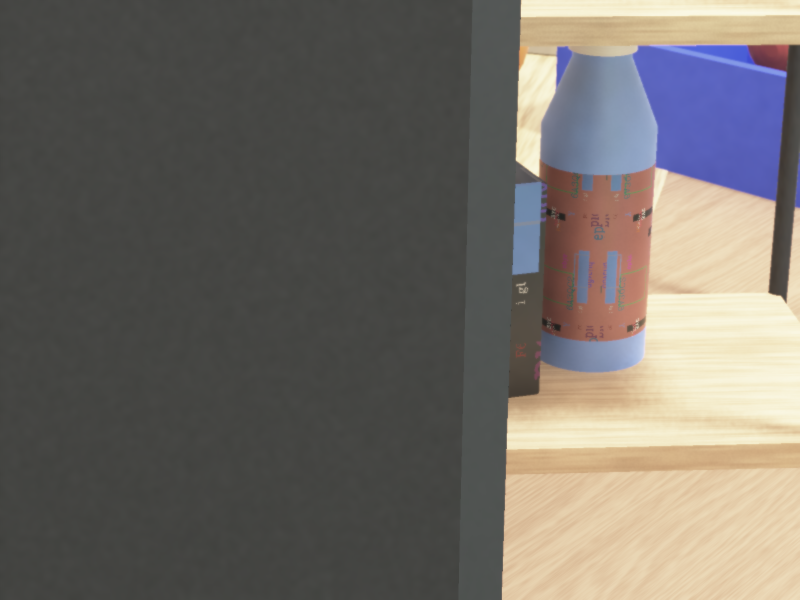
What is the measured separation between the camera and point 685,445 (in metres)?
0.810

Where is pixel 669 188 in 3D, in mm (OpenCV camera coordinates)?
(162, -67, 1177)

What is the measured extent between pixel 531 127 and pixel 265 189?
32.64 inches

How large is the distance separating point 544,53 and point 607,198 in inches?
25.28

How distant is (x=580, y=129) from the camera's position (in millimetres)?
845

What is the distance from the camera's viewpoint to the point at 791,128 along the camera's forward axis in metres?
0.944

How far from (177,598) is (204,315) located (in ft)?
0.289

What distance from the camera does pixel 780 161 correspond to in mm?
953

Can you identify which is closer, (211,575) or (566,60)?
(211,575)

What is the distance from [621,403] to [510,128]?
0.412 meters

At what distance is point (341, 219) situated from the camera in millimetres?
468

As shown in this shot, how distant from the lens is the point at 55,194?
0.525m

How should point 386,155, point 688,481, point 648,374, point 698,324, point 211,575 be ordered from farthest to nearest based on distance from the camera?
point 698,324, point 648,374, point 688,481, point 211,575, point 386,155

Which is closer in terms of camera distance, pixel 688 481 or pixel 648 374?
pixel 688 481

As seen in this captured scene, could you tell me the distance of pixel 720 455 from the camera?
813mm

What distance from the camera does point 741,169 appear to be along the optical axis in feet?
3.823

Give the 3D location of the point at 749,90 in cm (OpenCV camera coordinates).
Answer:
(20.4, -12.2, 114.7)
